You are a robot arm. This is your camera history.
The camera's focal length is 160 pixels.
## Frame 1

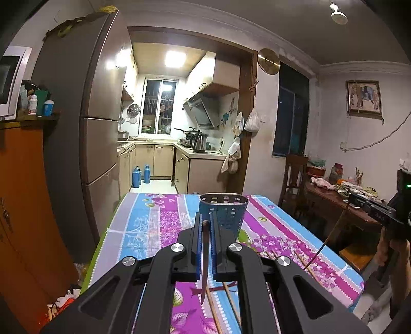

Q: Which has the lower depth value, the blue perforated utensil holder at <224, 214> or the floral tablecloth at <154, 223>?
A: The blue perforated utensil holder.
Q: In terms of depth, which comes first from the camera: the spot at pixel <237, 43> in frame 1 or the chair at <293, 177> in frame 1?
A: The spot at pixel <237, 43> in frame 1.
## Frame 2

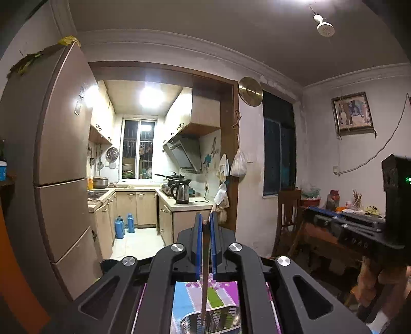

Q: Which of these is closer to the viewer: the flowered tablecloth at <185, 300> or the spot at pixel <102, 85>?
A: The flowered tablecloth at <185, 300>.
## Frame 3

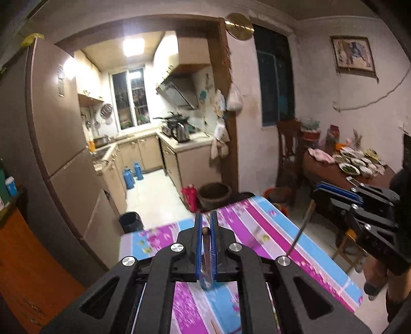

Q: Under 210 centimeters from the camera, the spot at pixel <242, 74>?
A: Yes.
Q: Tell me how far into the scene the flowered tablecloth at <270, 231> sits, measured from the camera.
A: Approximately 61.9 centimeters.
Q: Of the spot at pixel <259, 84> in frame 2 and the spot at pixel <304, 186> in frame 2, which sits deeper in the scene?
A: The spot at pixel <304, 186> in frame 2.
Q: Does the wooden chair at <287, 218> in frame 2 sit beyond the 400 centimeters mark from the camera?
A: No.
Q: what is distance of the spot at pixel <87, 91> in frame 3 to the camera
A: Approximately 148.1 centimeters.
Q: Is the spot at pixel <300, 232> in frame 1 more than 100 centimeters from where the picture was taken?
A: No.
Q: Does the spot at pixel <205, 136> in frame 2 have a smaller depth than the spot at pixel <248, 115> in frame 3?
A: No.
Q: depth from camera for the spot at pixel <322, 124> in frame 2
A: Approximately 178.4 centimeters.
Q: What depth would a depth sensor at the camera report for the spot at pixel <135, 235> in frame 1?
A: Approximately 45.0 centimeters.
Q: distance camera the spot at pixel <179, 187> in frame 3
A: Approximately 209.2 centimeters.
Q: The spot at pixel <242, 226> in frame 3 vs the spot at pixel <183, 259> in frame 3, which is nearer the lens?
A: The spot at pixel <183, 259> in frame 3.
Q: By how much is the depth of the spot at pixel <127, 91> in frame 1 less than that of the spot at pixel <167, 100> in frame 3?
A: 91.7 centimeters.
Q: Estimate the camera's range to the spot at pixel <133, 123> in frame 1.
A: Approximately 314.8 centimeters.
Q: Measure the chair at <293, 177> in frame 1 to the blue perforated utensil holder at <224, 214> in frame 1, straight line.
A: Approximately 194.4 centimeters.
